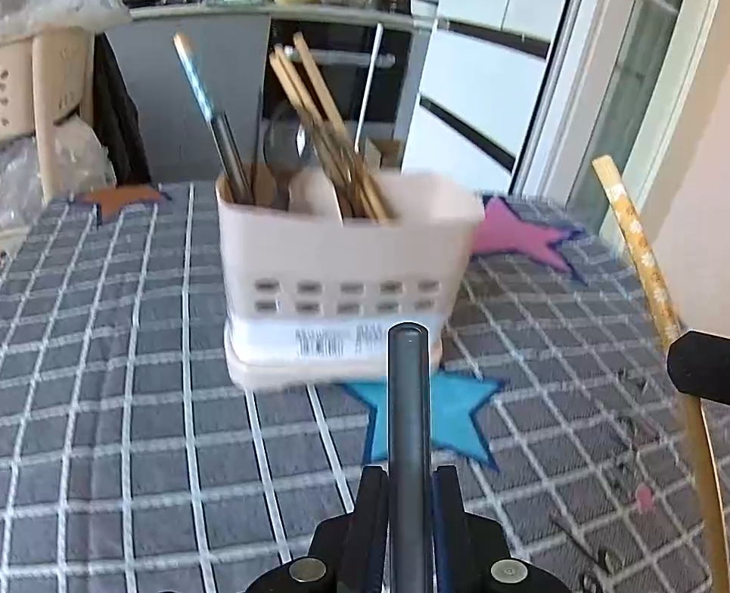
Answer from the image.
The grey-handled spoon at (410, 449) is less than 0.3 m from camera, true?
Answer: yes
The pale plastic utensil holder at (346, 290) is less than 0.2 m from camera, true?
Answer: no
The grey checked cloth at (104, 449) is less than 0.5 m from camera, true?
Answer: yes
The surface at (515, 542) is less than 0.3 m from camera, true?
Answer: yes
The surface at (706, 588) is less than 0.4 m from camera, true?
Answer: yes
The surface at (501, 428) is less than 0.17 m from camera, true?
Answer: no
